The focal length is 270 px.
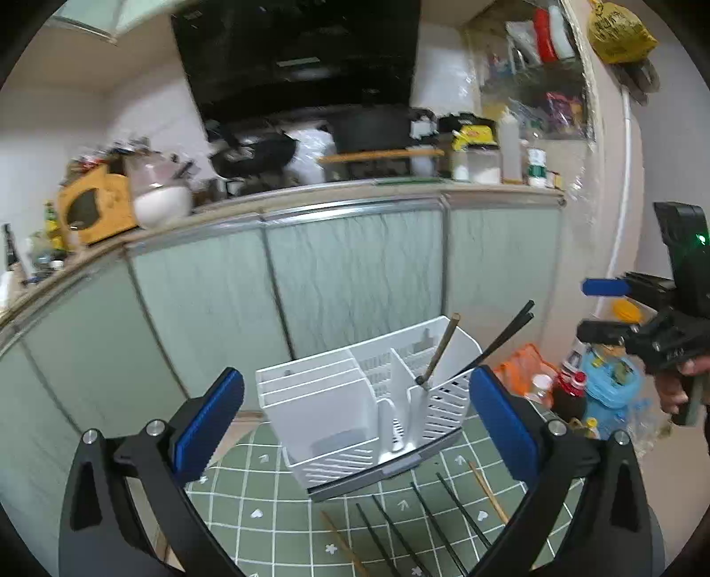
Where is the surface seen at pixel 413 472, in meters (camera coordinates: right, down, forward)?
(0.081, 0.249, 0.320)

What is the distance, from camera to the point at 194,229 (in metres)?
0.60

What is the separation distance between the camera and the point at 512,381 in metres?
0.67

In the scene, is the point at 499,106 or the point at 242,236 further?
the point at 499,106

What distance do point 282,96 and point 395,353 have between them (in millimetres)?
1068

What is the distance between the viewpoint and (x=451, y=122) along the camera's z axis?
826 millimetres

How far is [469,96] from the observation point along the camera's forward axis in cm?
96.8

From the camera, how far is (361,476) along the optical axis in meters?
0.29

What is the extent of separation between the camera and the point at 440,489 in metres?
0.29

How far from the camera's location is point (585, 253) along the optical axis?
1.963 ft

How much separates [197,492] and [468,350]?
1.436 feet

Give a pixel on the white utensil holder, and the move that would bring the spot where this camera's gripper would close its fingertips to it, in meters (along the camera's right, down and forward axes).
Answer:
[329,413], offset (-0.026, 0.083, 0.123)

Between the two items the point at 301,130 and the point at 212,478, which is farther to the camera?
the point at 301,130

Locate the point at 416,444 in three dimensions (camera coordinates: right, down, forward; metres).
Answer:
(0.080, 0.195, 0.314)

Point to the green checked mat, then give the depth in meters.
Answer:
(275, 497), 0.289 meters

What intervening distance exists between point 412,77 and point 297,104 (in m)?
0.47

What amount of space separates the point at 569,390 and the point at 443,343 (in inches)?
25.83

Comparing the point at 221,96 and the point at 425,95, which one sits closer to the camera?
the point at 221,96

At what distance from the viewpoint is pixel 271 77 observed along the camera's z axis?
760 mm
